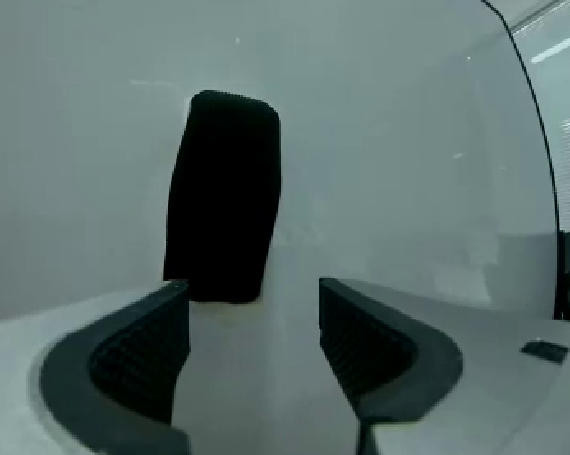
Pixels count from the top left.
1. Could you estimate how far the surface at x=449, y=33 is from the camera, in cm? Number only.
25.5
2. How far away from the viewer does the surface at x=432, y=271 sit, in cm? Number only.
21.7
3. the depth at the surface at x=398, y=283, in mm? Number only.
199
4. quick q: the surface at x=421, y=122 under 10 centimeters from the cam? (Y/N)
N
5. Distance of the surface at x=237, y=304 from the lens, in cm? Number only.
14.9
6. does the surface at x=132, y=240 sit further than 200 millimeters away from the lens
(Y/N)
N
